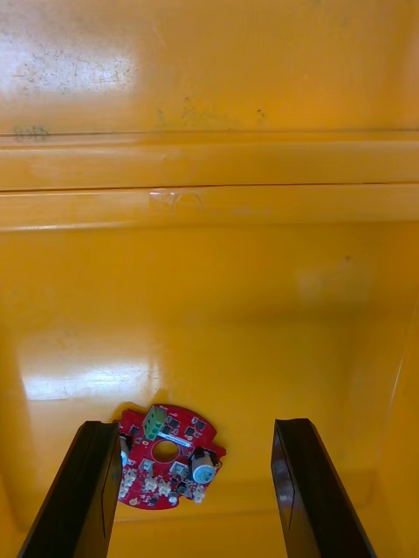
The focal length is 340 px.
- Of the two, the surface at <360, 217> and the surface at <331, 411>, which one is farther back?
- the surface at <331, 411>
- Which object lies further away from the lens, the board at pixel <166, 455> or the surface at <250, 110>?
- the board at pixel <166, 455>
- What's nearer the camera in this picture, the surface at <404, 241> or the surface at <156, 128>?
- the surface at <156, 128>
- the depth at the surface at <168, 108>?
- ~176 millimetres
